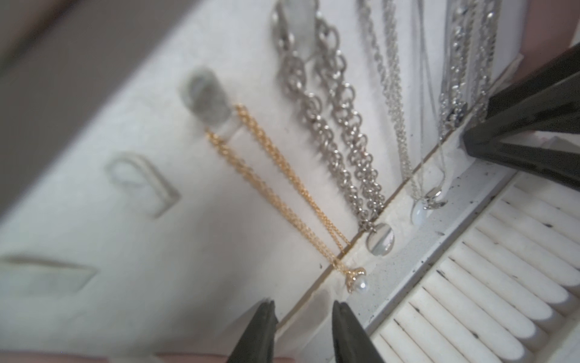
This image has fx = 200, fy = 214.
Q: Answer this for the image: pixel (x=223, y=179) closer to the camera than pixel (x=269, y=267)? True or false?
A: true
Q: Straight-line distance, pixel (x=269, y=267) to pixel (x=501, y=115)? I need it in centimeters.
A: 12.4 cm or so.
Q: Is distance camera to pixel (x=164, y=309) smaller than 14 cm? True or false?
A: true
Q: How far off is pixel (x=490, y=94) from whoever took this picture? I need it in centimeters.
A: About 11.8 cm.
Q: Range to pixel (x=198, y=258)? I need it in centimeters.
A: Around 7.2 cm.
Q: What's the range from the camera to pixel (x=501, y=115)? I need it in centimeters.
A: About 9.2 cm from the camera.
